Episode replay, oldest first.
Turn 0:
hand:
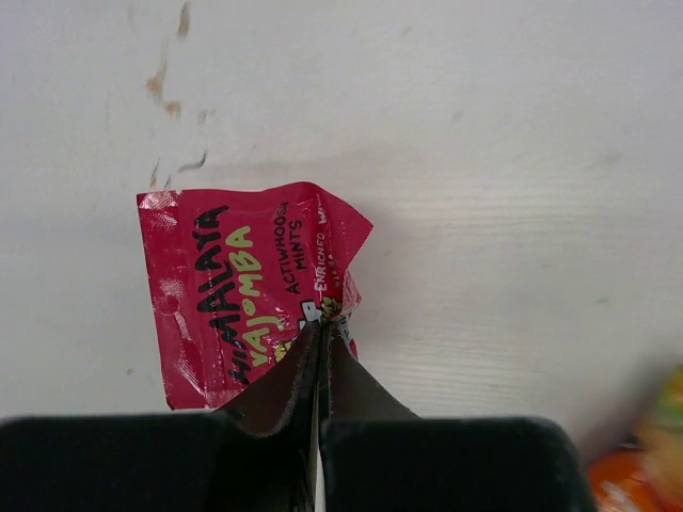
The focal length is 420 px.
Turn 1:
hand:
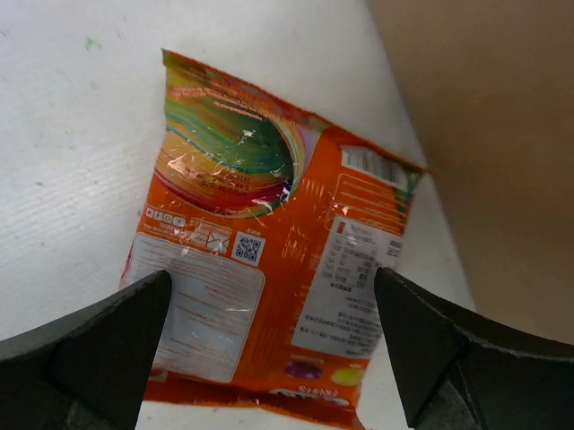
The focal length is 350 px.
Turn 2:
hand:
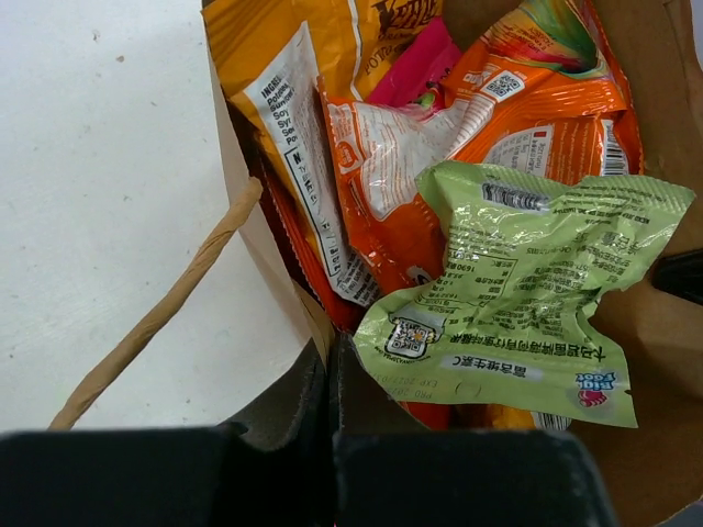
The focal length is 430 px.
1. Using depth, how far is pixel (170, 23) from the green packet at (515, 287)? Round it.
roughly 0.40 m
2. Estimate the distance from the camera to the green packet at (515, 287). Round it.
roughly 0.14 m
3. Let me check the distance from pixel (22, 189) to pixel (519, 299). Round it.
roughly 0.40 m
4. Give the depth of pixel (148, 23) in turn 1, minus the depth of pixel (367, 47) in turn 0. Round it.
-0.04 m
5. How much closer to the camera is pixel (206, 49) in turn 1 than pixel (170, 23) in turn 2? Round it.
0.23 m
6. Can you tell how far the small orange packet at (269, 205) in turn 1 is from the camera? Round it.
roughly 0.15 m
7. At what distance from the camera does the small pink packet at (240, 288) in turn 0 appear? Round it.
roughly 0.14 m
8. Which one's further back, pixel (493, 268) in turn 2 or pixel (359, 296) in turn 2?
pixel (359, 296) in turn 2
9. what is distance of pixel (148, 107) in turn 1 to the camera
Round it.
roughly 0.16 m
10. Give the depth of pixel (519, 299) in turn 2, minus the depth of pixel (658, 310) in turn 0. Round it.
-0.05 m
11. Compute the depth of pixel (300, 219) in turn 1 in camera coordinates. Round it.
roughly 0.15 m
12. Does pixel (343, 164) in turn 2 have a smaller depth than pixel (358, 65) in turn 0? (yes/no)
yes
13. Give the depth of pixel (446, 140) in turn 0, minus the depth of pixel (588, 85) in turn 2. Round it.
0.03 m
